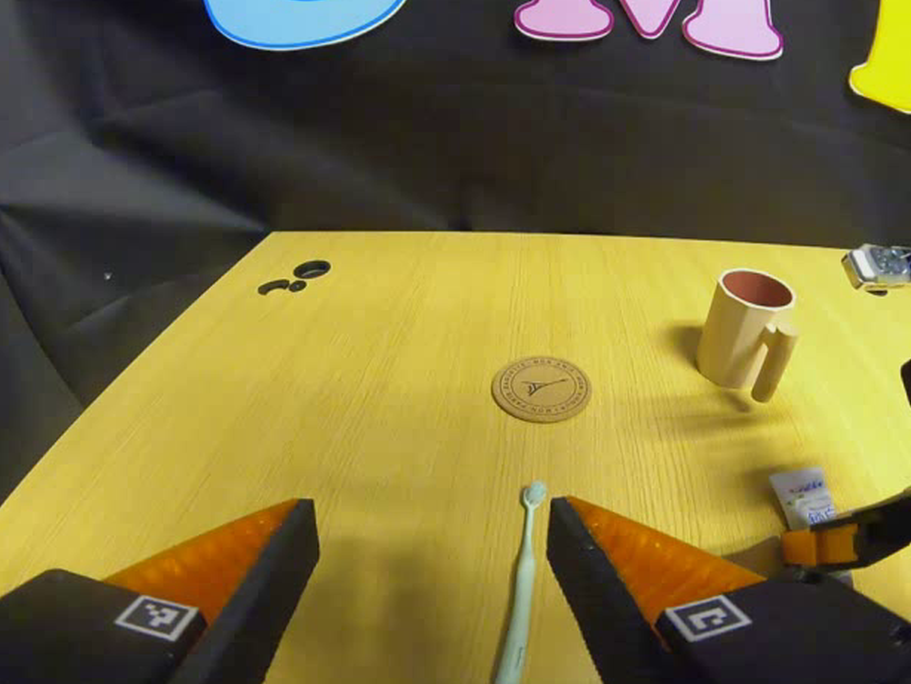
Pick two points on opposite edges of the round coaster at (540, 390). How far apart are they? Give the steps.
Physical size ~ 9.0 cm
Edges: (491, 390), (591, 390)
Size in the image = 591 - 491 = 100 px
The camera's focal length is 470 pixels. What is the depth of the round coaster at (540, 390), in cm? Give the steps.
Distance from the camera = focal length * physical size / size in the image = 470 * 9.0 / 100 = 42.3 cm
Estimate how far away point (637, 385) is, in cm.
39.7
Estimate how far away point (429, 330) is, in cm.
50.1
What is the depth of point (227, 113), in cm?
59.4
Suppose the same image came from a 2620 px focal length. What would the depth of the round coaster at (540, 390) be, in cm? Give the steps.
Distance from the camera = focal length * physical size / size in the image = 2620 * 9.0 / 100 = 235.8 cm
